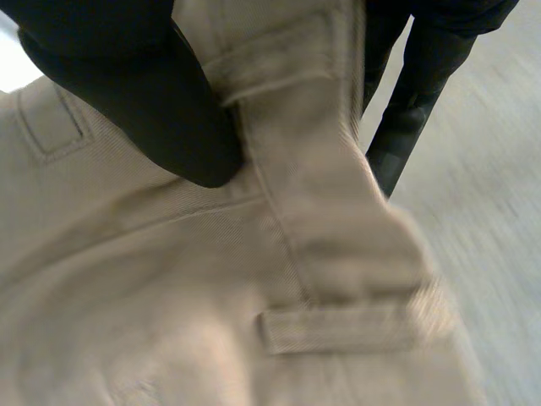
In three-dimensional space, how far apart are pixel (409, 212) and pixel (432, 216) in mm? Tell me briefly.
The distance separating pixel (409, 212) and pixel (432, 216) is roughly 38 millimeters.
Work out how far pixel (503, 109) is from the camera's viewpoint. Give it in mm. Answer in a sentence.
From the look of it, pixel (503, 109) is 597 millimeters from the camera.
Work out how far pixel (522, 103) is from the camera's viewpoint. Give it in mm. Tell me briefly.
Pixel (522, 103) has a depth from the camera of 586 millimeters.
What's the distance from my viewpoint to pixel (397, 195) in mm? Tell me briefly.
The camera sees pixel (397, 195) at a depth of 625 millimeters.
